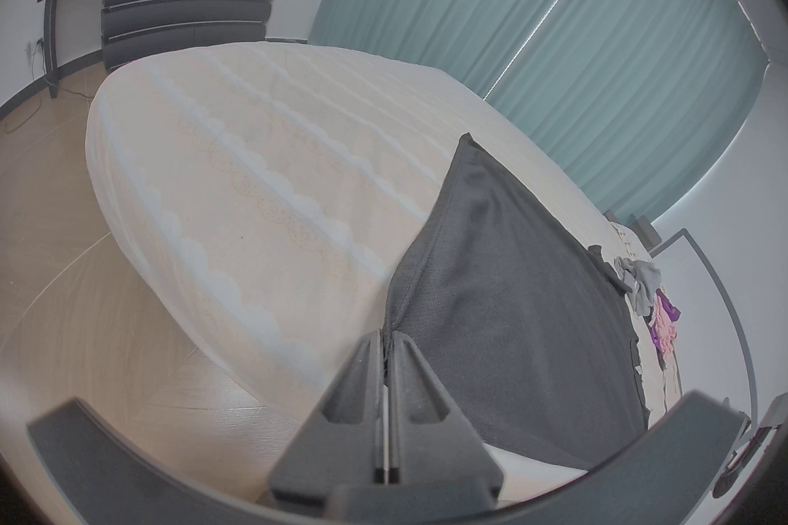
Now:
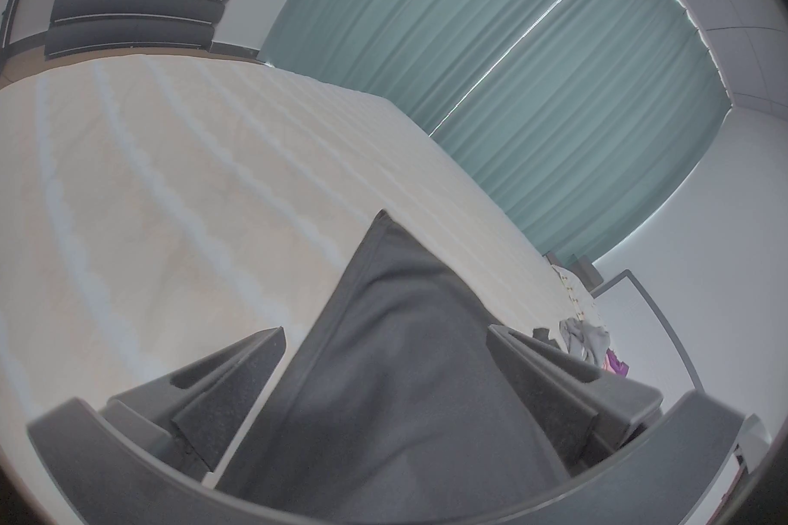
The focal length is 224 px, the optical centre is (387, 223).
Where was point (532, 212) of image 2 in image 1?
[588, 170]
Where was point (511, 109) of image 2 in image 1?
[559, 68]
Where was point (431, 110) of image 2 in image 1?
[481, 77]
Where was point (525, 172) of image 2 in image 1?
[579, 130]
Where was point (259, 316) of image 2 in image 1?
[422, 173]
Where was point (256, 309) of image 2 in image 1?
[420, 169]
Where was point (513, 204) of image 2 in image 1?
[569, 162]
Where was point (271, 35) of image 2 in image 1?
[316, 25]
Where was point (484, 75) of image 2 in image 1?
[528, 38]
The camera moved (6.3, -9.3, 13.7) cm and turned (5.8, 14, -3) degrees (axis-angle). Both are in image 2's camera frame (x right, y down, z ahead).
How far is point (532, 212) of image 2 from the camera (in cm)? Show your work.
Match in image 1: (588, 170)
Lens distortion: too large to triangulate
Depth ≈ 147.8 cm
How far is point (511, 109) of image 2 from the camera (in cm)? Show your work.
Match in image 1: (559, 68)
Lens distortion: too large to triangulate
Depth ≈ 123.2 cm
